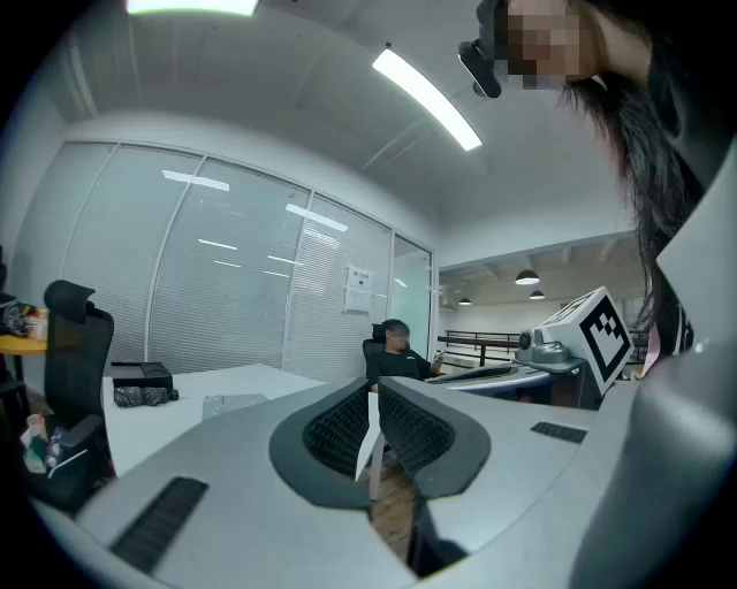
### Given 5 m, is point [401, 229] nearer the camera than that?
Yes

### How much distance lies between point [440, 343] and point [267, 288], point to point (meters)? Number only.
2.72

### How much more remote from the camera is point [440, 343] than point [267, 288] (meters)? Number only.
1.54

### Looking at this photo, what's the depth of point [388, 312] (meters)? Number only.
2.06

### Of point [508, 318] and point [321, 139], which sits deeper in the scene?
point [508, 318]

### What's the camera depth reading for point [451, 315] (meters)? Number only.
3.47

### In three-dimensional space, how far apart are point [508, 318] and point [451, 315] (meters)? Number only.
1.14

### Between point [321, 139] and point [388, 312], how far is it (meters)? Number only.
2.27

